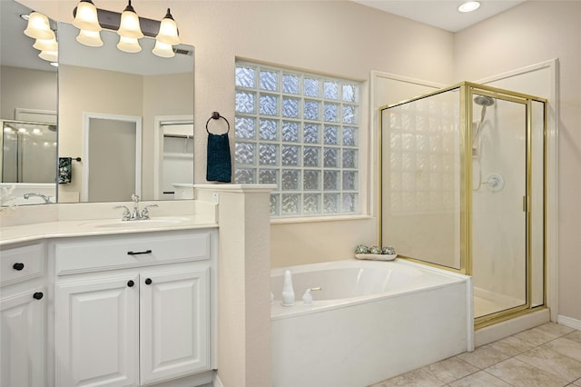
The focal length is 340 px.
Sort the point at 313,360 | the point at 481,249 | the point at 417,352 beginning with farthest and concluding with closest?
the point at 481,249 → the point at 417,352 → the point at 313,360

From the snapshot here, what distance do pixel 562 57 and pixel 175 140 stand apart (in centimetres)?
298

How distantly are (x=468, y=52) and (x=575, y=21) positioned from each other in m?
0.86

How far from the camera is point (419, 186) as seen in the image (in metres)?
2.78

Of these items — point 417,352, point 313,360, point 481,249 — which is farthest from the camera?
point 481,249

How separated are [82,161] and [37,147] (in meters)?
0.23

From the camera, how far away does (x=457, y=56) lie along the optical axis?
3.42 metres

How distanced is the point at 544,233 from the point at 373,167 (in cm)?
145

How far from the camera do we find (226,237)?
5.57ft

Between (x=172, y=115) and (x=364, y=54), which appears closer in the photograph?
(x=172, y=115)

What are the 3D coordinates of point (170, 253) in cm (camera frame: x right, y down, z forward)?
(-60, 30, 171)

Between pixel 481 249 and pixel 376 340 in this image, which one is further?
pixel 481 249

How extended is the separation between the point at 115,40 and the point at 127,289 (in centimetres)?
152

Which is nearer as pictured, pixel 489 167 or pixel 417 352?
pixel 417 352

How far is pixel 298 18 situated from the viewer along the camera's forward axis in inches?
104

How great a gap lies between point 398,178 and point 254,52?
5.08 ft

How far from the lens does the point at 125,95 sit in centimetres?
216

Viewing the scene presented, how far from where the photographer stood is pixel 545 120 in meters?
2.73

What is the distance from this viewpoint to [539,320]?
267cm

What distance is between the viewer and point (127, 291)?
1.63 meters

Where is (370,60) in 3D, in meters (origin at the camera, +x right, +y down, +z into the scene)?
(0.70, -1.16, 2.96)

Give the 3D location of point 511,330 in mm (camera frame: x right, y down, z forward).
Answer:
(1623, 1003, 2500)

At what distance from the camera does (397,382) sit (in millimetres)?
1914
